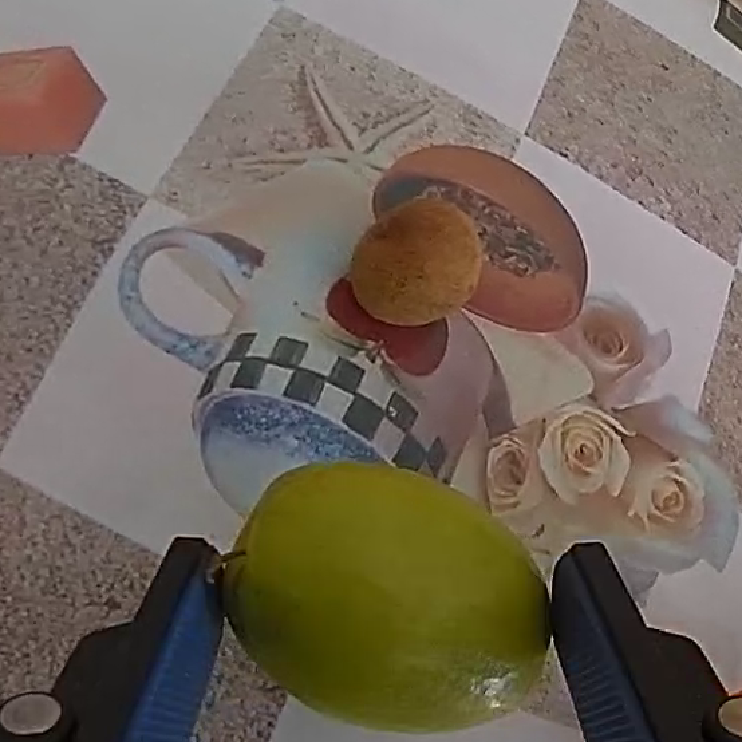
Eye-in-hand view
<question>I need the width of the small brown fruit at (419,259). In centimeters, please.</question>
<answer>2.6 centimeters</answer>
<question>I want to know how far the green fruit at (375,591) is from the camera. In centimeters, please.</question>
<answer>10.2 centimeters</answer>
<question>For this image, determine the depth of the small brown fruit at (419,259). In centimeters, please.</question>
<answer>15.3 centimeters</answer>
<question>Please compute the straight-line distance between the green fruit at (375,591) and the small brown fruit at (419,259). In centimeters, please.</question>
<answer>6.9 centimeters</answer>
